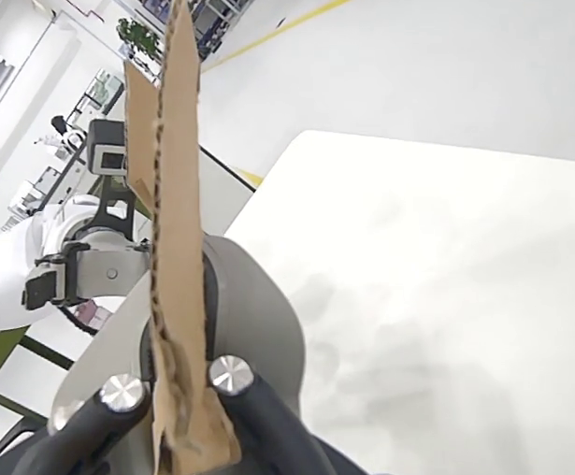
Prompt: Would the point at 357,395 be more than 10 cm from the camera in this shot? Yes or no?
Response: Yes

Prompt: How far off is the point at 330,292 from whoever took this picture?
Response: 42 cm

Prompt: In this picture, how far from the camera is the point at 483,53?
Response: 136 cm

